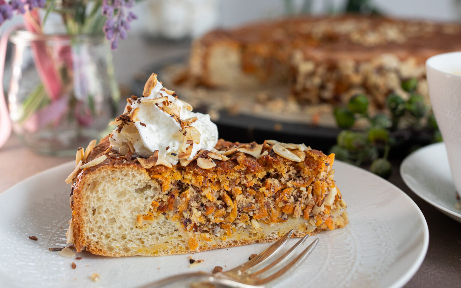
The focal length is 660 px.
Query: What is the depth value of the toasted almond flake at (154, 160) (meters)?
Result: 0.285
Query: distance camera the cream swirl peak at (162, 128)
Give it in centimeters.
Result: 29.2
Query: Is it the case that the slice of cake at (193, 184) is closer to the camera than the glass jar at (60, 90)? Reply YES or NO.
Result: YES
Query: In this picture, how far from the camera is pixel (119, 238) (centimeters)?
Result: 29.0
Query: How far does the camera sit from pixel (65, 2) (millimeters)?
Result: 351
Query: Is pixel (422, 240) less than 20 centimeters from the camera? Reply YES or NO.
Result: NO
